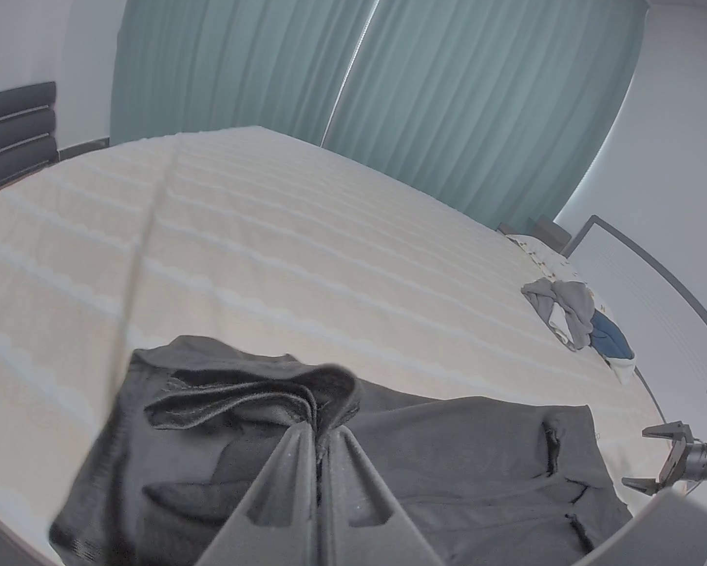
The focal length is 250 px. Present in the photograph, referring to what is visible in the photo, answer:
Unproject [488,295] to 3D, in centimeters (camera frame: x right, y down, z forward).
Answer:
(28.2, 2.3, 50.1)

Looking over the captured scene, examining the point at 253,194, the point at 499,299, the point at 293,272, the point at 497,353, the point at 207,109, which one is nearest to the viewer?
the point at 293,272

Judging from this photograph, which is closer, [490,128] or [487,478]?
[487,478]

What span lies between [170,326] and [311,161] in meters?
0.768

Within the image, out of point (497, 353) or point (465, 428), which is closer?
point (465, 428)

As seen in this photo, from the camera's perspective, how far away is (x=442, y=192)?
5.086ft

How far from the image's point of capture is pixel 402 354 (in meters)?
0.259

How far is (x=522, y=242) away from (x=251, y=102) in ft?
5.776

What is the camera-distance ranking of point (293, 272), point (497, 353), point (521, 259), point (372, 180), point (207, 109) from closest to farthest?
point (293, 272) < point (497, 353) < point (372, 180) < point (521, 259) < point (207, 109)

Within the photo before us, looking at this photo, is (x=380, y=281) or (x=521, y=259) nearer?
(x=380, y=281)

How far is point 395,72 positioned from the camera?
3.799 ft

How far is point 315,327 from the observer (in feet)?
0.773

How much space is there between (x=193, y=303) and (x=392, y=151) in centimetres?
149.9

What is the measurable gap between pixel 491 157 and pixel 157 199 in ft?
5.643

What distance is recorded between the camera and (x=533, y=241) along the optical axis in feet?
4.181

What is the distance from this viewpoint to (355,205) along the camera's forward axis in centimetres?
57.4

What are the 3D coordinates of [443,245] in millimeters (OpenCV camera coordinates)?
(224, -93, 621)

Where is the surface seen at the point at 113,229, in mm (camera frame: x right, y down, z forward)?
(-272, -68, 210)

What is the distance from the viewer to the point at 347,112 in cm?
129.1

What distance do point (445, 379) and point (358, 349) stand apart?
0.103 metres

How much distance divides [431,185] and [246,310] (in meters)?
1.568

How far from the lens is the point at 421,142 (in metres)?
1.373

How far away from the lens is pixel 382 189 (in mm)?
860
